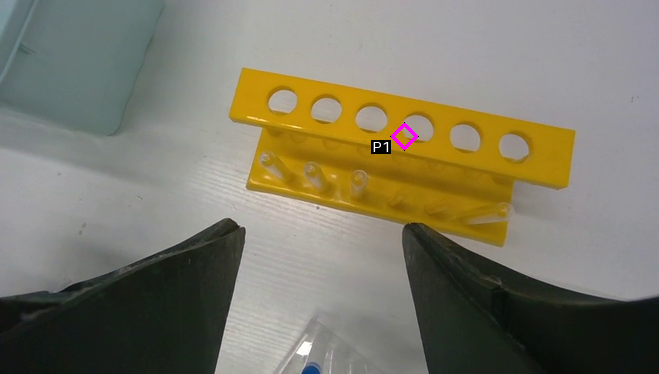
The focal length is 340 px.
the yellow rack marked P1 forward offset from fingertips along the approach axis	8.6 cm
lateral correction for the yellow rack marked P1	right
